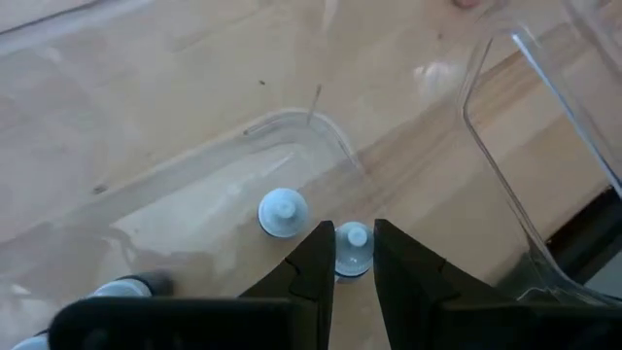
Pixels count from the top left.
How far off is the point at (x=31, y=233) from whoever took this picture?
13.3 centimeters
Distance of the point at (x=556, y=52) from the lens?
19.4 centimeters
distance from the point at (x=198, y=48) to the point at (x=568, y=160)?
21.6 centimeters
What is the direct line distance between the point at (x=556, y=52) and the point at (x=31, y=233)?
29.7 centimeters
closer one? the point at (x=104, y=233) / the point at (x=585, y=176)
The point at (x=104, y=233)
